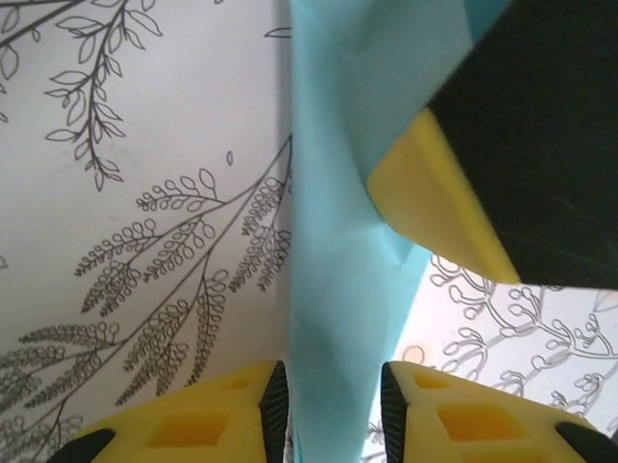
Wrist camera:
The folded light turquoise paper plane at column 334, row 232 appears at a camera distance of 10.5cm.
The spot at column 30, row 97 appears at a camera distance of 8.3cm.
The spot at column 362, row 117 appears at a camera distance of 10.6cm.
